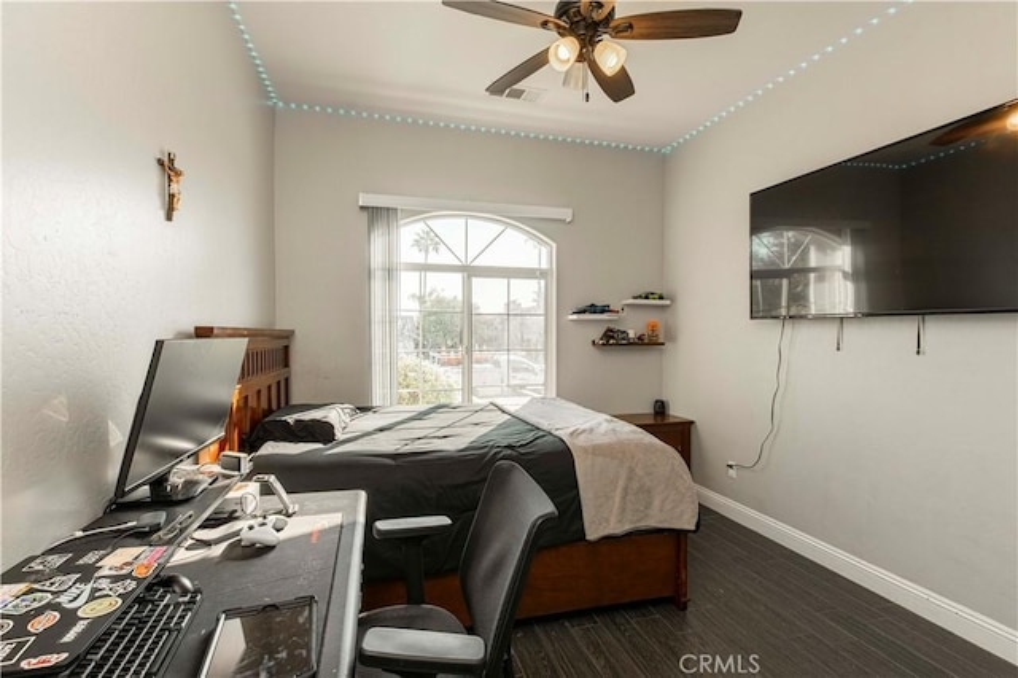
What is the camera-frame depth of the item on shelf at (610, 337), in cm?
432.0
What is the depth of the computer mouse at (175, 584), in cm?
106.4
